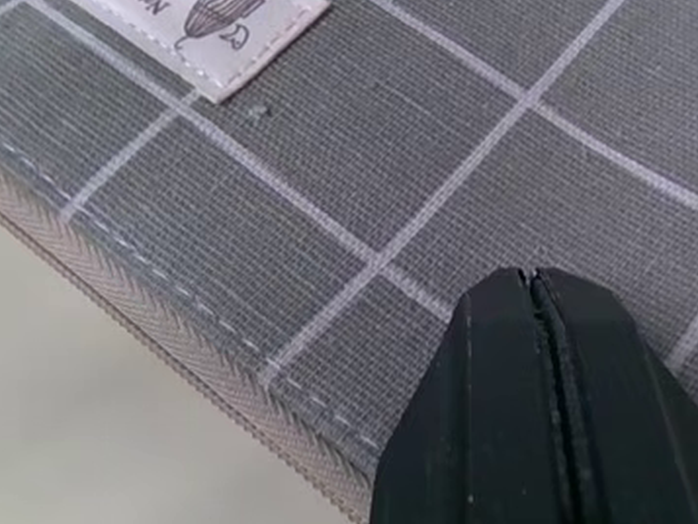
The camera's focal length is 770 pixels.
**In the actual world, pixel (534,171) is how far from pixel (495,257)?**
1.6cm

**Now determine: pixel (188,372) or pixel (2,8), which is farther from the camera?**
Pixel (2,8)

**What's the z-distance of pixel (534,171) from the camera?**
10.9cm

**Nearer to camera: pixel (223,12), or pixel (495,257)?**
Pixel (495,257)

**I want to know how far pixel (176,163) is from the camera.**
11.6cm

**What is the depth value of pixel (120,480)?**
10.6cm

